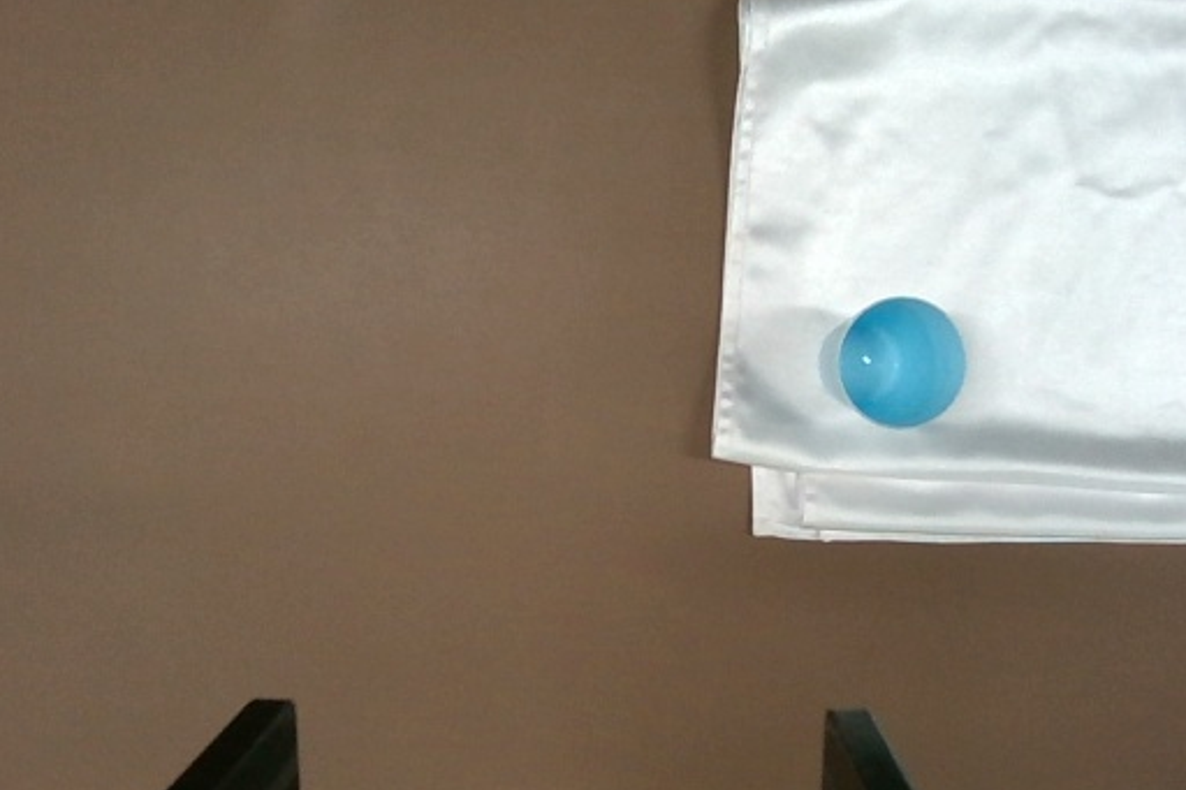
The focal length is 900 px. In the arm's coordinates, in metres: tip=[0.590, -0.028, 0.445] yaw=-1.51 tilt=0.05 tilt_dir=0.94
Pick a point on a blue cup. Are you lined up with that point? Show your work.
Blue cup: pixel (899, 360)
Going straight down, the gripper lands at: (630, 465)
Gap right in the picture ≈ 0.162 m
Gap up in the picture ≈ 0.067 m
Picture right, in the arm's axes = (cos(yaw), sin(yaw)) = (cos(-1.51), sin(-1.51)) = (0.061, -0.998)
Picture up, in the arm's axes = (-sin(yaw), cos(yaw)) = (0.998, 0.061)
Move = gap right * picture right + gap up * picture up = 0.162 * (0.061, -0.998) + 0.067 * (0.998, 0.061) = (0.077, -0.158) m
Target = tip + move = (0.590, -0.028) + (0.077, -0.158) = (0.667, -0.186) m
Distance to move = sqrt(0.077^2 + (-0.158)^2) = 0.176 m
Lined up (within 0.02 m)? 0.176 >= 0.02, so no
